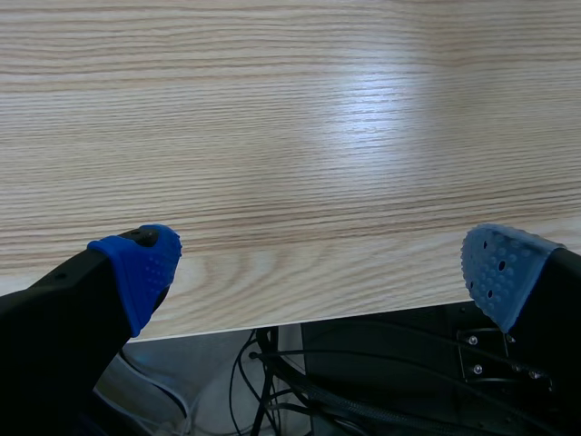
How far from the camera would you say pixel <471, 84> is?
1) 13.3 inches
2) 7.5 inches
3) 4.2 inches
2
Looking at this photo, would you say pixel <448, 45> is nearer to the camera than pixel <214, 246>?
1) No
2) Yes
1
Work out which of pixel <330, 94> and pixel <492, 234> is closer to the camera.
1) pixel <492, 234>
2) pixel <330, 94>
1
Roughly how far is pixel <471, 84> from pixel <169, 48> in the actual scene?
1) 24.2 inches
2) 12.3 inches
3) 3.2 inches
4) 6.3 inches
4
